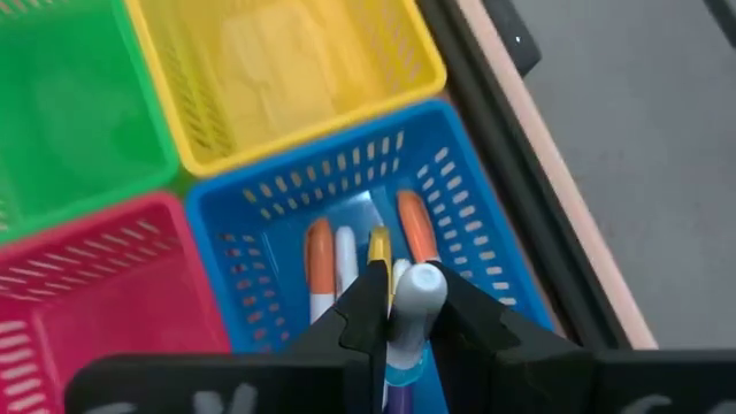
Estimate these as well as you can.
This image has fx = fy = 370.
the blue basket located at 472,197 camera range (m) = 0.16
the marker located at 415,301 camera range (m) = 0.08
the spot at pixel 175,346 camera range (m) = 0.18
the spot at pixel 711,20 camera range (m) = 1.24
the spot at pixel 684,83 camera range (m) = 1.20
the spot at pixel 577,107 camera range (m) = 1.15
